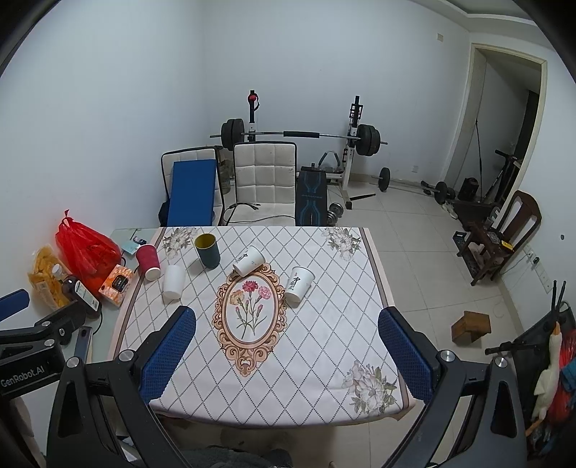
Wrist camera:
Range to the plain white cup located at (172, 282) in cm? Number only. Answer skip if you can't see it.

60.6

Please estimate how far the printed white paper cup located at (248, 260) lies from point (144, 212). In cm, please. Number only. Answer skip if you can't see it.

88.8

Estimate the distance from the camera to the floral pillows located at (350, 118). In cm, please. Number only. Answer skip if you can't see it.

skip

depth from camera for point (174, 122)
In cm, please. Number only.

131.0

